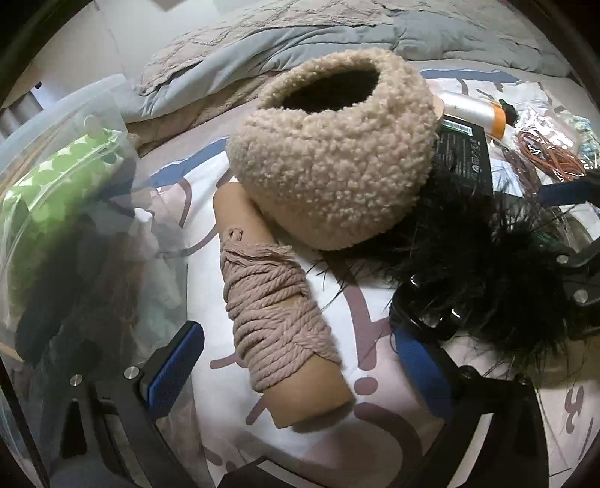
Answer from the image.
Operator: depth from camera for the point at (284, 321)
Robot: ~0.116 metres
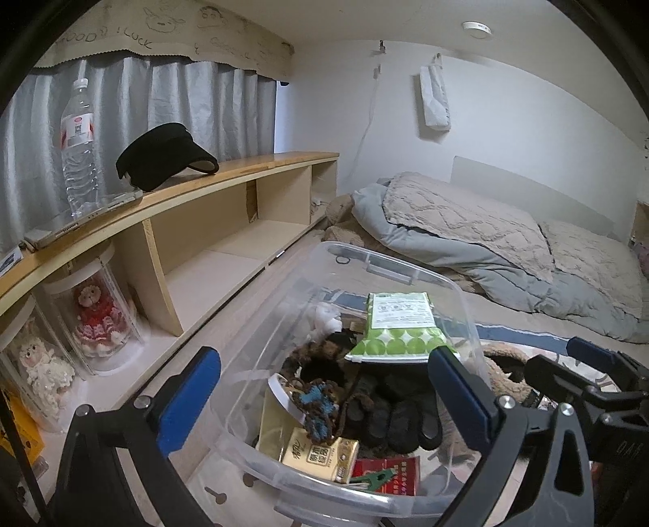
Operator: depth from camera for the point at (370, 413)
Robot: ~0.258 metres
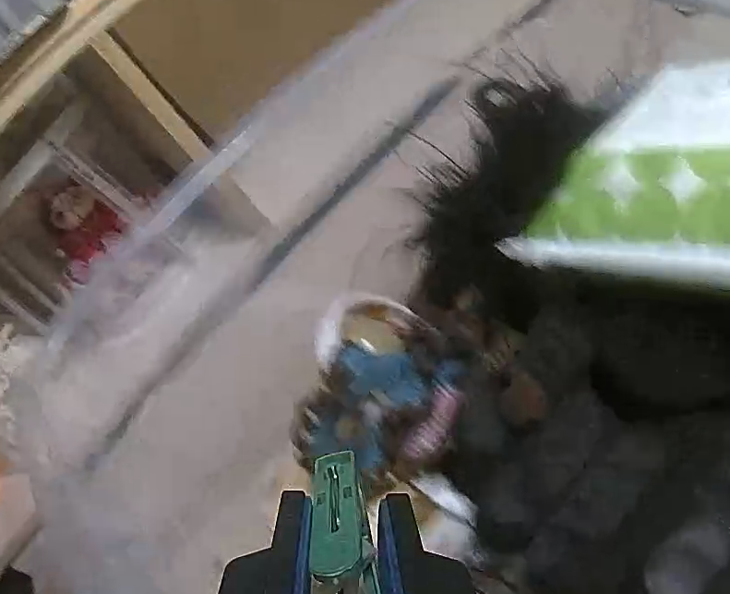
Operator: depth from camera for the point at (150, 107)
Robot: ~0.441 metres
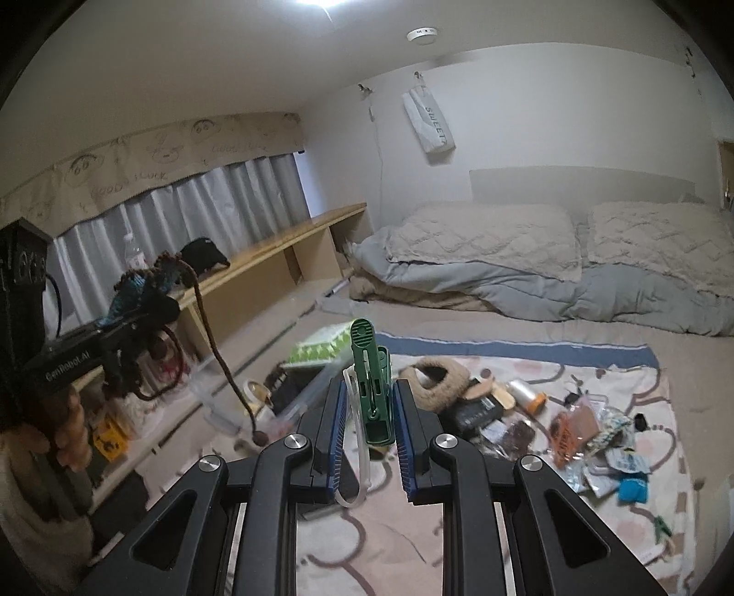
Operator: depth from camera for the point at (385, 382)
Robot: ~0.117 metres
